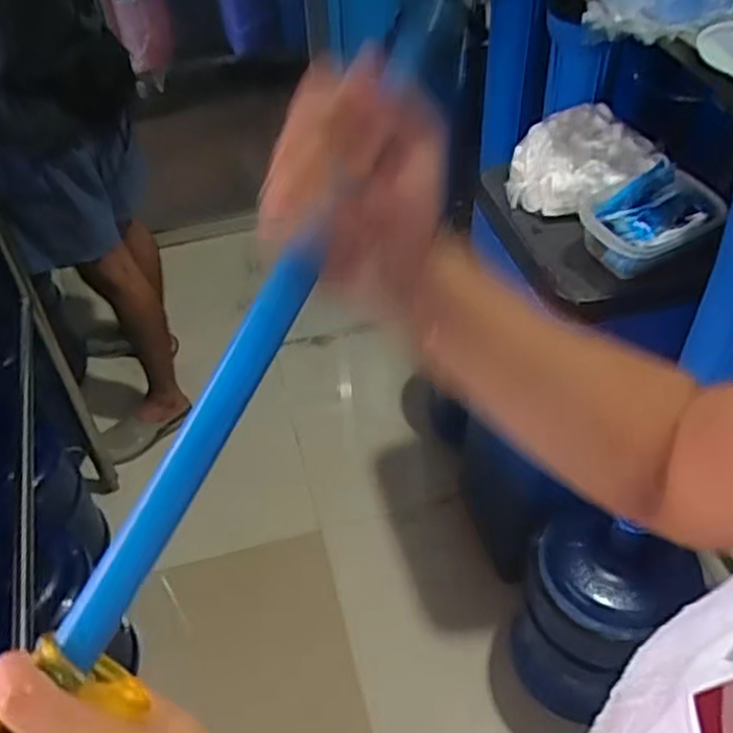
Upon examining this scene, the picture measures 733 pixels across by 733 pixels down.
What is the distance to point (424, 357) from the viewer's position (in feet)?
1.329

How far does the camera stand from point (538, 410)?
42.1cm

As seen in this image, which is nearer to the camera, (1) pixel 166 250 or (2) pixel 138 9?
(1) pixel 166 250

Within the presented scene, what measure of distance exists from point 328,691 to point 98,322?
3.849ft

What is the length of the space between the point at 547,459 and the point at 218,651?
49.89 inches

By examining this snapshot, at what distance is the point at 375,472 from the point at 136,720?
143.5 centimetres

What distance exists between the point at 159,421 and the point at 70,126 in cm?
74.5

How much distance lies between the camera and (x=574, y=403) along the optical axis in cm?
42.3

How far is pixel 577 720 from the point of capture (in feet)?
4.332

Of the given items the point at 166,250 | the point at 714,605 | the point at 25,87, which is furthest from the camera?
the point at 166,250

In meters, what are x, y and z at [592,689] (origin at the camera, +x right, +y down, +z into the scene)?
(0.403, 0.576, 1.326)

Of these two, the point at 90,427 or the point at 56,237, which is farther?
the point at 90,427

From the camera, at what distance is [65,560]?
123.8cm

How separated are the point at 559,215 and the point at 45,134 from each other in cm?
83.3

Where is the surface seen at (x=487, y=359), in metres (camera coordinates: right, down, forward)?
(0.066, -0.004, 0.409)

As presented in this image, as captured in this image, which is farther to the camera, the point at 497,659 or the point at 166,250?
the point at 166,250

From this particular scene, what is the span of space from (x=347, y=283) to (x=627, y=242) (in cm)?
64.2

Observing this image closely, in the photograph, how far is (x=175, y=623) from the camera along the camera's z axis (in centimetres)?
148.2

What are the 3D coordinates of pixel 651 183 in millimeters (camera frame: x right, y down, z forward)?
(369, -238, 965)

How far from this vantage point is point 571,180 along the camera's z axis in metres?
1.015

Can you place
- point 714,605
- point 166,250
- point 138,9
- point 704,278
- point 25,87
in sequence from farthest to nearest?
point 138,9, point 166,250, point 25,87, point 704,278, point 714,605

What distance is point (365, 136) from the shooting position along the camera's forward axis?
334mm

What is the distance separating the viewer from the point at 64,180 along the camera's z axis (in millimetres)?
1298
